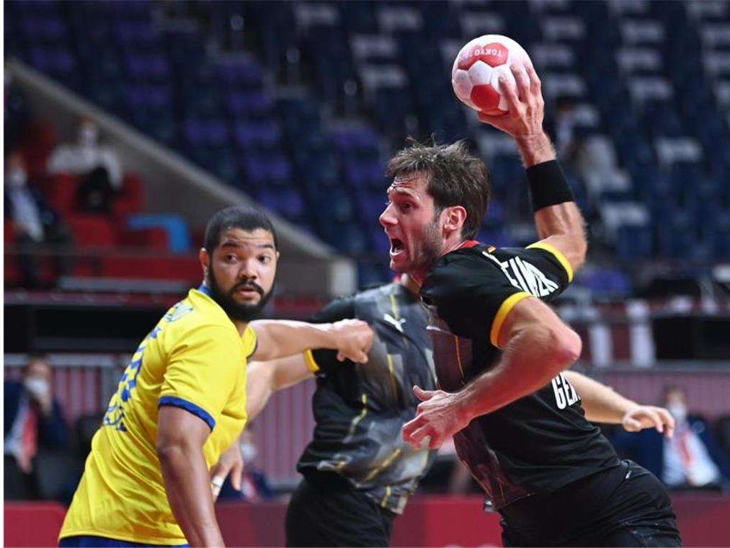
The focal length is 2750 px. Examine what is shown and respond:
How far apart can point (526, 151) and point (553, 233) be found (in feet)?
0.95

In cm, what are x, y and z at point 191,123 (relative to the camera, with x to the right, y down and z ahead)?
(-207, -179, 3282)

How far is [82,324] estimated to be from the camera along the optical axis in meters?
20.0

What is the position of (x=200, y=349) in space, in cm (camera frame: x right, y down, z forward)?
(-49, 23, 825)

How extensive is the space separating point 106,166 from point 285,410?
8.38 meters

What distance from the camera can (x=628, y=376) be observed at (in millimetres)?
23277

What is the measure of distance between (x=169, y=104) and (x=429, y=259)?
25.1 m

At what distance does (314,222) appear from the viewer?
107 feet

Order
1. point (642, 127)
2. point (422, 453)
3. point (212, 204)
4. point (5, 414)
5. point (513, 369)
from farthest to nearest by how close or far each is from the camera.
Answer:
point (642, 127) → point (212, 204) → point (5, 414) → point (422, 453) → point (513, 369)

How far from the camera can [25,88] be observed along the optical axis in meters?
32.3

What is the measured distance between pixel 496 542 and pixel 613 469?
8.89 metres

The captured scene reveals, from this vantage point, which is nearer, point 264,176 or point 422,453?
point 422,453

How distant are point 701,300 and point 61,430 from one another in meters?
10.1

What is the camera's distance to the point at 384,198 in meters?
33.2

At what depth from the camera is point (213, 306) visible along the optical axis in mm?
8704

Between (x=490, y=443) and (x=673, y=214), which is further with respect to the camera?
(x=673, y=214)

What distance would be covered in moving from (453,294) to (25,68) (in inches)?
1004

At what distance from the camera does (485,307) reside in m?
7.41

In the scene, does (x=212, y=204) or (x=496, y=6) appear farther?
(x=496, y=6)

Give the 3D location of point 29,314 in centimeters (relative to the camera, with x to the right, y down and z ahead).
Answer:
(-241, 29, 1971)

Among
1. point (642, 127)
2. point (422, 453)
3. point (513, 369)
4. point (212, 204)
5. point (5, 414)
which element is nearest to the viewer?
point (513, 369)

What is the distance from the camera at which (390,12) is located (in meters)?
38.7

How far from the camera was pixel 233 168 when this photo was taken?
3250 cm
